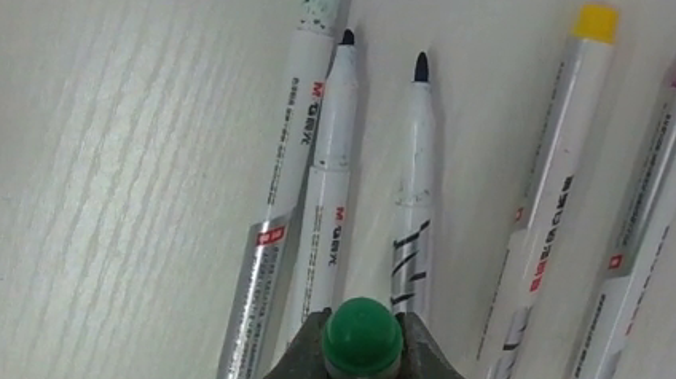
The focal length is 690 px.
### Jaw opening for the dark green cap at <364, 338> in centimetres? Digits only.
1.3

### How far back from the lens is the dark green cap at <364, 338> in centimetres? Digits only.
10.8

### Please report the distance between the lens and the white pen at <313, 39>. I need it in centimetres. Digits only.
16.0

